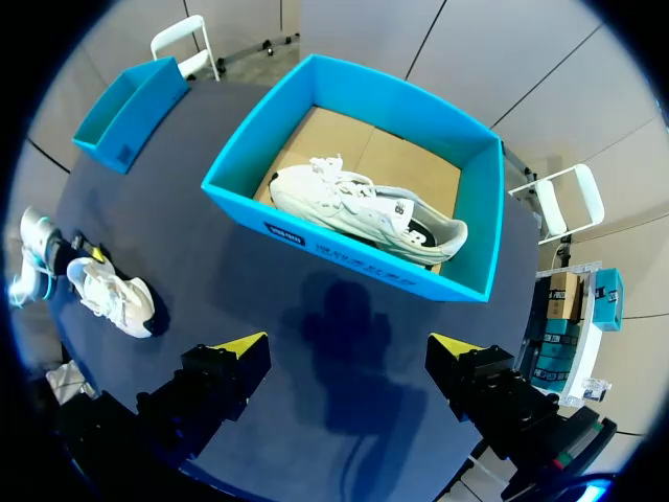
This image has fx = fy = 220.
(1) Camera distance of the point at (485,174)? Answer in mm. Number only.
Solution: 317
(2) How far does the point at (268,222) lie from the point of view of this shot? Answer in mm. Number only.
Solution: 246
(3) Find the depth of the point at (306,415). Answer in mm. Number only.
Solution: 305
(4) So how far away from us is the point at (267,375) in this picture? Answer in mm. Number only.
Solution: 308
(5) What distance is there between the point at (267,375) and the point at (386,302)? Answer in mm. Number only.
Solution: 236
(6) Tell me the distance from the viewpoint to the point at (180,291). Answer in mm. Number only.
Solution: 303
(7) how far away is the point at (268,222) from the point at (180,291)
Answer in mm. Number only.
Solution: 234
(8) In this picture, how far from the camera is the point at (238,158)? Answer in mm. Number only.
Solution: 245
